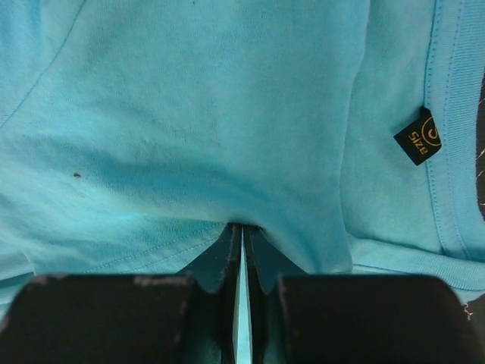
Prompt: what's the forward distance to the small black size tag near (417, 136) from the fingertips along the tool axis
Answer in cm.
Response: 1.7 centimeters

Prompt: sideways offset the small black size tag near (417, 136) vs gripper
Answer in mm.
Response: right by 77 millimeters

